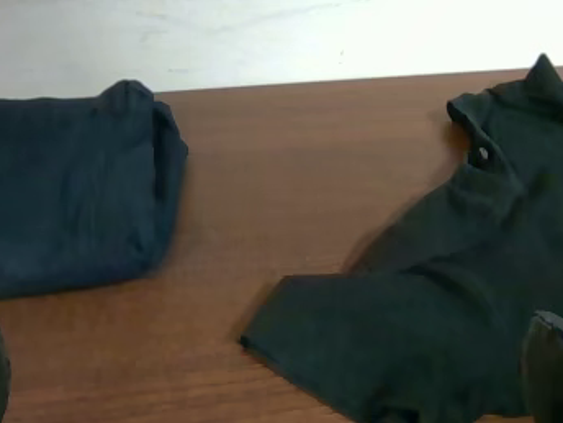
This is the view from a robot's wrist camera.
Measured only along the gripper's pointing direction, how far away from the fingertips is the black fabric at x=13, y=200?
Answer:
24.8 centimeters
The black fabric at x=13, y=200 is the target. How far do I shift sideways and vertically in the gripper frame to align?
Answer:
Left 17.8 centimeters, down 12.0 centimeters
